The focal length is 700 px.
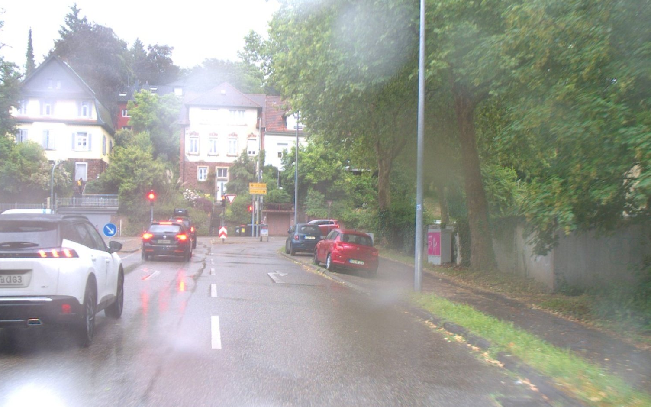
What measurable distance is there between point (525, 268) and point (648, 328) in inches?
396

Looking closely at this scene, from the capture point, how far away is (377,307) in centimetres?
1400

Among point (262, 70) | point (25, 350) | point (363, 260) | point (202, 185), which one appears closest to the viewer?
point (25, 350)

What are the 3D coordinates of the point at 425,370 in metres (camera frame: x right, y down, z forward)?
(1.10, 1.75, 7.64)

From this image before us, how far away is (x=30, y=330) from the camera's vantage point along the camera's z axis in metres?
7.29

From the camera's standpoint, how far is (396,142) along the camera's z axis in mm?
41026

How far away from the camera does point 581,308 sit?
17.8 meters

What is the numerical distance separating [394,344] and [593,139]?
5.90m

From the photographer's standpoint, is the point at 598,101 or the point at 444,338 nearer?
the point at 444,338

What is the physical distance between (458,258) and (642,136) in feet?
63.6

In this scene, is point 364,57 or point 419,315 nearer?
point 419,315

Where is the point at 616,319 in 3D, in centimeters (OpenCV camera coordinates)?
(671, 255, 1604)

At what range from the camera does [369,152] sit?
45.9m

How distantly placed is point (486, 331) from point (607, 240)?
47.7 feet

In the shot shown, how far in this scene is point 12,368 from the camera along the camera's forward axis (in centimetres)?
732

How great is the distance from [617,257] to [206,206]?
52.6 metres

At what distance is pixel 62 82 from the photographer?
75616 millimetres

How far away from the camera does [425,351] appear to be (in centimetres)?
894

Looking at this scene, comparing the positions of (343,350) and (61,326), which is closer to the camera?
(61,326)

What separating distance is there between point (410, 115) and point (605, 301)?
20.1m

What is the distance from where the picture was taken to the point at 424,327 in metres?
11.2

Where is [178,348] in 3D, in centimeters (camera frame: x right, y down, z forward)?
(-174, 164, 828)

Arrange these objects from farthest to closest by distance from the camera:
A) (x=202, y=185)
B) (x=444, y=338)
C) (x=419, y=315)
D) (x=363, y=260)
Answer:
(x=202, y=185), (x=363, y=260), (x=419, y=315), (x=444, y=338)
